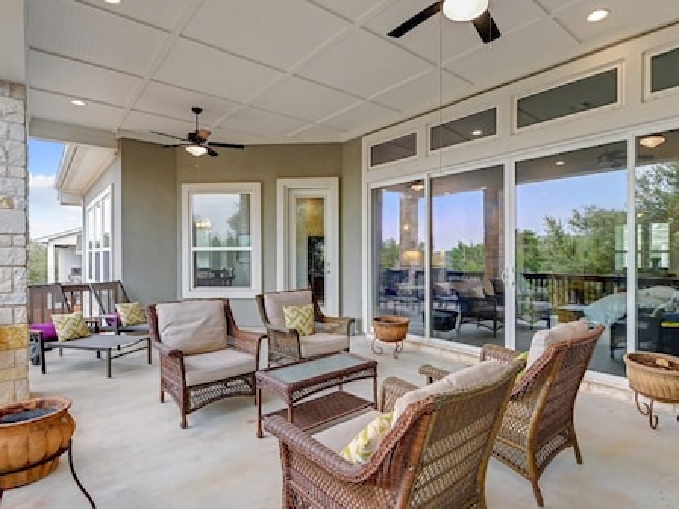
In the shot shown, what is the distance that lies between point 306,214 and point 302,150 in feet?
3.59

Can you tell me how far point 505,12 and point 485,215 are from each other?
2.27 m

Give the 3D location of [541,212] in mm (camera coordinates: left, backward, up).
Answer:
(-2245, -4154, 460)

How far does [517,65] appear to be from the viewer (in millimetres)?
3946

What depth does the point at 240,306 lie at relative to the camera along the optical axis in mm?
6997

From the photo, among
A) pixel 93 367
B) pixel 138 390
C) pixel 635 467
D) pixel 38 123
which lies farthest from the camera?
pixel 38 123

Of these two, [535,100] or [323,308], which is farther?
[323,308]

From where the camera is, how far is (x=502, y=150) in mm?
4306

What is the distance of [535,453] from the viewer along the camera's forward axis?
6.89 ft

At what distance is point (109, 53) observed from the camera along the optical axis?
12.8ft

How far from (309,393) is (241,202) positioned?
471 centimetres

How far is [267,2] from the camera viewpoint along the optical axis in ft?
9.99

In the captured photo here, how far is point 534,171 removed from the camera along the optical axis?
4.16m

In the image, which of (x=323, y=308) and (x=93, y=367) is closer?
(x=93, y=367)

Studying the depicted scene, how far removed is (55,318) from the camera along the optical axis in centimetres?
476

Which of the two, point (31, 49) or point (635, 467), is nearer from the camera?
point (635, 467)

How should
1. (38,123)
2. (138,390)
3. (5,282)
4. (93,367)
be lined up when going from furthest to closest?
(38,123) > (93,367) > (138,390) > (5,282)

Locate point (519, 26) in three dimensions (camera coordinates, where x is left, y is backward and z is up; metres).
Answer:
(-1.56, -3.26, 1.97)

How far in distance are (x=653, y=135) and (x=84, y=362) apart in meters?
6.51

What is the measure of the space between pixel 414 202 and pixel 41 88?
15.6 feet

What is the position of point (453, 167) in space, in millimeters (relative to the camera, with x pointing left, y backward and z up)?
(-1489, -4918, 1121)

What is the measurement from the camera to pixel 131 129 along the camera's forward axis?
6.28 m

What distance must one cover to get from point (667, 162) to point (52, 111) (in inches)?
285
